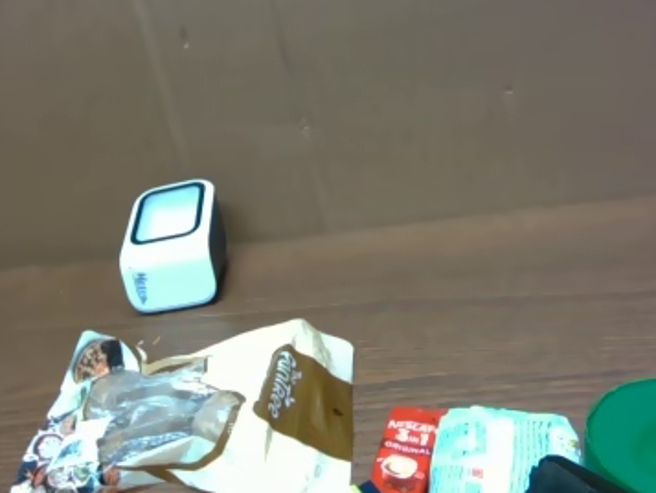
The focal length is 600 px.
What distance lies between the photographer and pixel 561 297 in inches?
18.24

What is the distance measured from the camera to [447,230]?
1.988ft

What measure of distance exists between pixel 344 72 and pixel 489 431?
1.257 feet

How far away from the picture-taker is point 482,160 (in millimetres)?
602

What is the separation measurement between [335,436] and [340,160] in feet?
1.102

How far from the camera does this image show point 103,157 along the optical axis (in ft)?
2.231

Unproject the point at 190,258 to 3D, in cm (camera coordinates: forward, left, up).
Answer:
(53.1, 12.6, -1.1)

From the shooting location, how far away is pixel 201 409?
0.357m

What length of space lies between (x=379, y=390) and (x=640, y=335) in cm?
16.7

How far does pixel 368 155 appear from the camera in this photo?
24.36 inches

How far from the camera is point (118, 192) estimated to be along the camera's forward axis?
2.291 ft

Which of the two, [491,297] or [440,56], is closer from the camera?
[491,297]

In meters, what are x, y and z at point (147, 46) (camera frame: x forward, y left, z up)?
(0.606, 0.188, 0.208)

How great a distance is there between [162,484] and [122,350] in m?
0.112

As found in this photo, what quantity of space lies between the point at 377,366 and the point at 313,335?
0.163 ft

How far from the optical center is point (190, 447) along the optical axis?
34.1 cm

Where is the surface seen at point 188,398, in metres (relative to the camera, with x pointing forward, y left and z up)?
(0.371, 0.090, -0.097)

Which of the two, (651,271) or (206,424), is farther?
(651,271)

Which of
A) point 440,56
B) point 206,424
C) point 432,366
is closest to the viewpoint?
point 206,424

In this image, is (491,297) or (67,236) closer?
(491,297)

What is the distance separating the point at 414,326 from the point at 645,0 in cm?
32.3

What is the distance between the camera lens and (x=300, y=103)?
60.5 cm

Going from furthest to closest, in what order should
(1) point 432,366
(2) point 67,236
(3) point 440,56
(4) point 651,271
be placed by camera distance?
(2) point 67,236
(3) point 440,56
(4) point 651,271
(1) point 432,366
